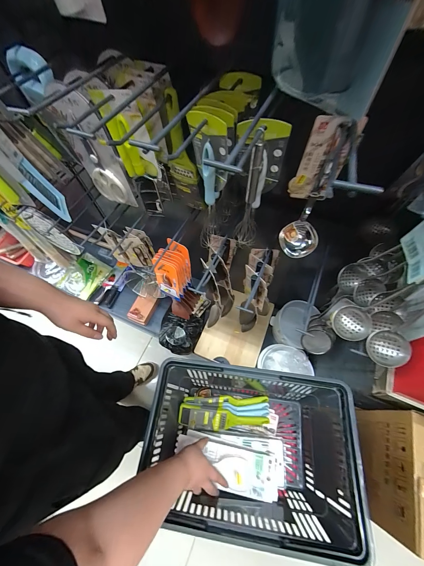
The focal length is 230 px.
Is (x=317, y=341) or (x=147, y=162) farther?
(x=317, y=341)

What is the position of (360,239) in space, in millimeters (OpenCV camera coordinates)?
(405, -118, 620)

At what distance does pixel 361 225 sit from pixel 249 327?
19.01 inches

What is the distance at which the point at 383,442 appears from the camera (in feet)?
1.641

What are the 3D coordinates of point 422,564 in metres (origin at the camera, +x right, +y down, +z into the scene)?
(0.830, 1.109, 0.893)

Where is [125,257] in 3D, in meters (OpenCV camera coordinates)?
(-0.313, -0.094, 0.818)

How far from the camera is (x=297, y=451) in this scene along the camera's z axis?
0.689 meters

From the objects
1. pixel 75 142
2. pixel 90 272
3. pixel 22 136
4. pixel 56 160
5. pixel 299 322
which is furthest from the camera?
pixel 90 272

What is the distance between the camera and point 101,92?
37.8 centimetres

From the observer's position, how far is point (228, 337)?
1.164 metres

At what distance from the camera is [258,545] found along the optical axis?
43.5cm

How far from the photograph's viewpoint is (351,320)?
470 mm

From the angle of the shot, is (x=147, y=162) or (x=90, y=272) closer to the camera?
(x=147, y=162)

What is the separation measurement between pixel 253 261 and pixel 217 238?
0.118m

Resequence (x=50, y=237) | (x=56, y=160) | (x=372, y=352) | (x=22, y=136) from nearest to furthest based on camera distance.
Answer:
1. (x=372, y=352)
2. (x=22, y=136)
3. (x=56, y=160)
4. (x=50, y=237)

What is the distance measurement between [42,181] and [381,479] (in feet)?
3.455

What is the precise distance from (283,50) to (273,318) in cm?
102.4

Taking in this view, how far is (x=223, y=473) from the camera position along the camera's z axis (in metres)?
0.581

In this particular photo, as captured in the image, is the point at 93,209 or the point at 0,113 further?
the point at 93,209

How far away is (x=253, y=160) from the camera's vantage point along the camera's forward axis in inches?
13.59

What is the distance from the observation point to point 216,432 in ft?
2.227

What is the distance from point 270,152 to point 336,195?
0.282m

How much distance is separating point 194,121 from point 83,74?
25.7cm
